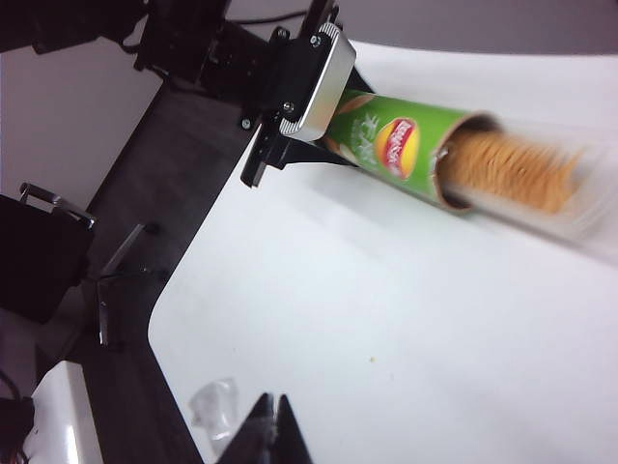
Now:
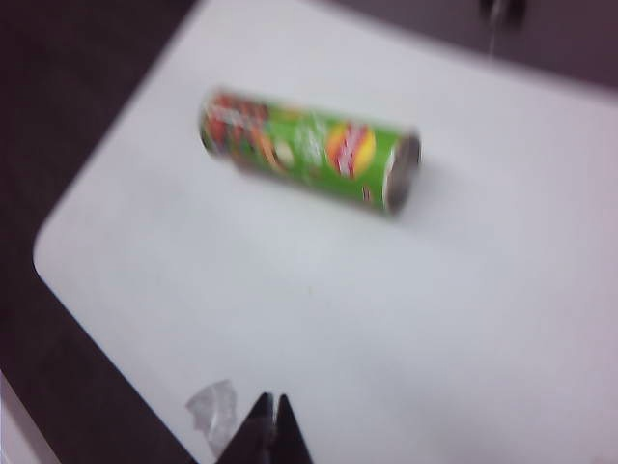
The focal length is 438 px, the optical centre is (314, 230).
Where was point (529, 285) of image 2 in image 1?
out of view
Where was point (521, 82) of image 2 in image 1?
out of view
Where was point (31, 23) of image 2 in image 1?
[202, 126]
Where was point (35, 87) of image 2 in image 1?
[205, 177]
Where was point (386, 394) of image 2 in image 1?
out of view
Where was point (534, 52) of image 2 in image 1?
out of view
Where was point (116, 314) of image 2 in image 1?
[200, 385]
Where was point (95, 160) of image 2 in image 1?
[197, 233]
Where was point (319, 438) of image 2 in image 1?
out of view
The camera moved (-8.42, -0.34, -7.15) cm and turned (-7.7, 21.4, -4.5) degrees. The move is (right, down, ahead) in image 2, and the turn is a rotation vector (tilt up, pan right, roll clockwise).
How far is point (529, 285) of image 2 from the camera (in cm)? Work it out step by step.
In image 1: out of view, so can't triangulate
Estimated depth ~ 34.5 cm
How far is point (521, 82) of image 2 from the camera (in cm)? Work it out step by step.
In image 1: out of view, so can't triangulate
Estimated depth ~ 39.8 cm
